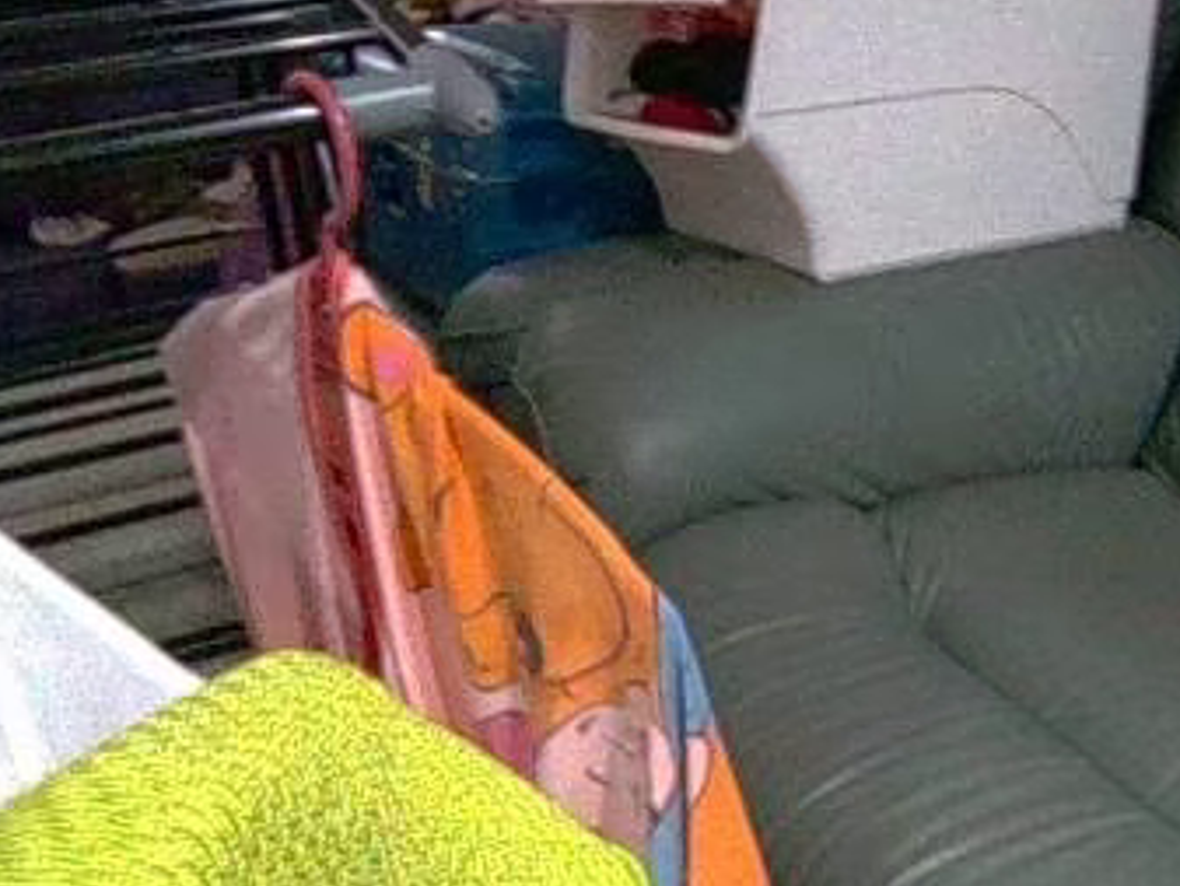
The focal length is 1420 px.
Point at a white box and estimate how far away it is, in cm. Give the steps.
Position in the image: (877, 166)
Opposite edges: (568, 79), (1149, 57)
Span in the image = √((1149 - 568)² + (79 - 57)²) = 581 px
Real span ≈ 49.4 cm
Distance from the camera = focal length × real span / span in the image = 1420 × 49.4 / 581 = 120.7 cm
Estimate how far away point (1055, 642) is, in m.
0.93
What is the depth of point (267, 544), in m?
0.68
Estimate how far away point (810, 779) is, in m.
0.83
